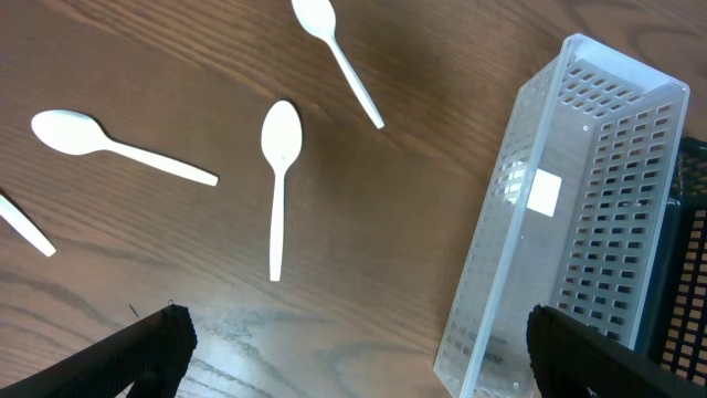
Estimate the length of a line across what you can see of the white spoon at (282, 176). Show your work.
Real size: about 15.1 cm
Edge pixels: (282, 101), (282, 259)
Apparent size = 259 - 101 = 158 px
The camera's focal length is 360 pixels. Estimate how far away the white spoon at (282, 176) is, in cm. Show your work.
Distance from the camera = focal length * real size / apparent size = 360 * 15.1 / 158 = 34.4 cm
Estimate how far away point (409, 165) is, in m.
0.37
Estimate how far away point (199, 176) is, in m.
0.33
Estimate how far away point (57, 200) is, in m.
0.31
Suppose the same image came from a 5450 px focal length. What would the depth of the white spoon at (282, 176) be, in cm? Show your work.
Distance from the camera = focal length * real size / apparent size = 5450 * 15.1 / 158 = 520.9 cm
